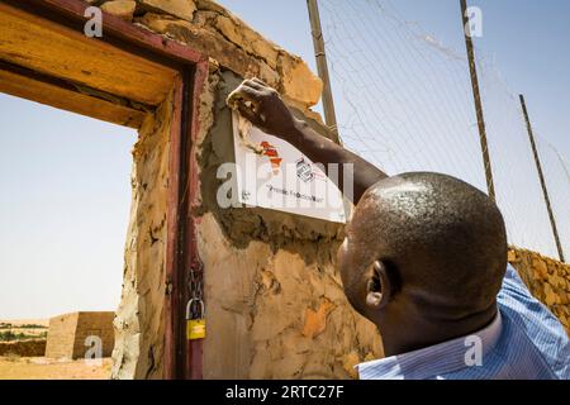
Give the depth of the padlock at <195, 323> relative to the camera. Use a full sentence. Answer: The padlock at <195, 323> is at a depth of 39 in.
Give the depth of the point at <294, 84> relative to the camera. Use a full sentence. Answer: The point at <294, 84> is at a depth of 56 in.
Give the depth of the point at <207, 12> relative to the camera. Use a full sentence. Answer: The point at <207, 12> is at a depth of 48 in.
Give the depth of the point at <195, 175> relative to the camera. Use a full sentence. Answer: The point at <195, 175> is at a depth of 42 in.
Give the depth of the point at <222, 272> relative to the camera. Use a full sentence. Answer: The point at <222, 272> is at a depth of 43 in.
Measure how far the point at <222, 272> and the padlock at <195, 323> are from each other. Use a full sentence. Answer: The 3D distance between the point at <222, 272> and the padlock at <195, 323> comes to 5 in.
